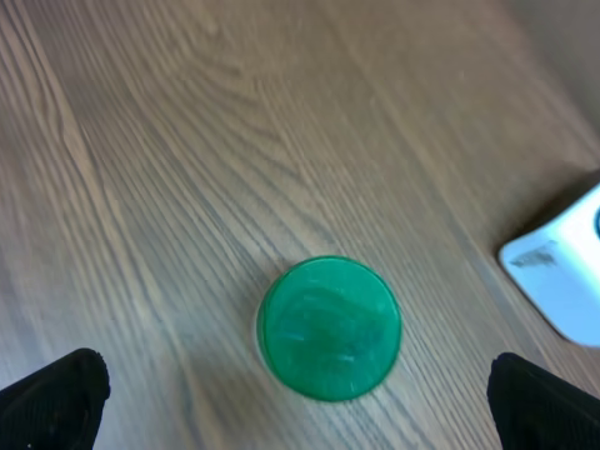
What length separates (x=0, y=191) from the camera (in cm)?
25.7

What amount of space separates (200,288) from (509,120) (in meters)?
0.277

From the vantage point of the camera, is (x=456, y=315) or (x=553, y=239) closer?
(x=553, y=239)

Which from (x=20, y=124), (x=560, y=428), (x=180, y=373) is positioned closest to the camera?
(x=560, y=428)

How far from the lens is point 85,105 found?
28.0 cm

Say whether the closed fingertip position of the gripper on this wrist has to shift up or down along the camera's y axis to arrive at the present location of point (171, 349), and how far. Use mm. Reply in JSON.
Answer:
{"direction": "down", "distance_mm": 42}

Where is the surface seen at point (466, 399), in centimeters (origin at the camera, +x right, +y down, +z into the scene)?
(11.0, 11.5, 26.6)

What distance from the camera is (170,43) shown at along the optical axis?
0.994ft

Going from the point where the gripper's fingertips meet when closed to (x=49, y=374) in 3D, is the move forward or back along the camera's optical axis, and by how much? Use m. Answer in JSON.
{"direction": "back", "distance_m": 0.018}

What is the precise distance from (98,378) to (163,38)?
0.920 feet

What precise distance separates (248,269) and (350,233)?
7.5cm

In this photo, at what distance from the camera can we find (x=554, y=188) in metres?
0.319

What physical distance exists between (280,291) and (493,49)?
0.304 m

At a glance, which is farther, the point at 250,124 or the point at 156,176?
the point at 250,124

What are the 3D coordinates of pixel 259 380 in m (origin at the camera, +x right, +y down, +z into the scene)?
(-0.025, 0.096, 0.251)

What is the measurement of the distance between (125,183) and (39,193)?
0.175 ft

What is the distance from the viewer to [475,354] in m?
0.275

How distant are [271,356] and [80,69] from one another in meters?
0.248

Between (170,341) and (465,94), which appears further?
(465,94)

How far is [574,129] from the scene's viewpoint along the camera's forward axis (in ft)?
1.110

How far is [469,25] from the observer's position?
0.352 m

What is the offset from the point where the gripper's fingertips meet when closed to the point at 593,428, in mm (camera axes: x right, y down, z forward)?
(46, -3, -33)

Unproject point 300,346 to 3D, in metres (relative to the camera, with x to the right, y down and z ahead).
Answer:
(0.000, 0.053, 0.177)

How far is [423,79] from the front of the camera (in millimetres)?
329

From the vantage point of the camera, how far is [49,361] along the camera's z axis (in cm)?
23.6

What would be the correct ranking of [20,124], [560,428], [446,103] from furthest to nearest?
1. [446,103]
2. [20,124]
3. [560,428]

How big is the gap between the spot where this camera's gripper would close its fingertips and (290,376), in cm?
8.5
